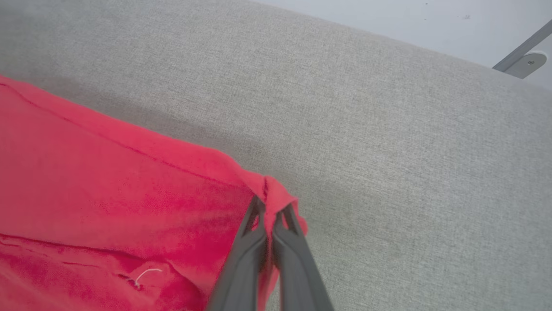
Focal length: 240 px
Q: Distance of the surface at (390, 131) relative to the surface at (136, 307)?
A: 252 millimetres
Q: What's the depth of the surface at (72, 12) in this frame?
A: 262 millimetres
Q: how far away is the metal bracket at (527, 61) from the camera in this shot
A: 417 millimetres
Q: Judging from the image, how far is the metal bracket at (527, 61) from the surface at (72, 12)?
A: 697 millimetres
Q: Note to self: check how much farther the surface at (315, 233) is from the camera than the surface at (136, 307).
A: 46 millimetres
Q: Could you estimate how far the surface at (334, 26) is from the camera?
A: 285 millimetres
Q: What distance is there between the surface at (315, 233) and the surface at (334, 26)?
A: 236 millimetres
